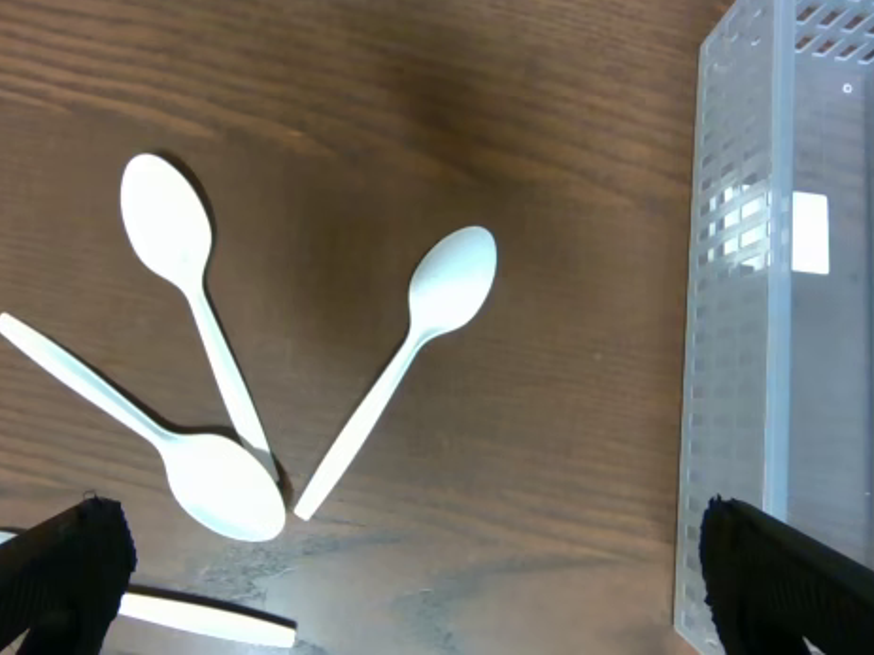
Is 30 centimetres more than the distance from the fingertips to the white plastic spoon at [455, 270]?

yes

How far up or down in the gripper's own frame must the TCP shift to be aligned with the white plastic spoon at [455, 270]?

4.5 centimetres down

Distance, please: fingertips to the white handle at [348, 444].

20.6 centimetres

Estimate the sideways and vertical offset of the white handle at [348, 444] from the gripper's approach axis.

2.9 centimetres left / 11.5 centimetres down

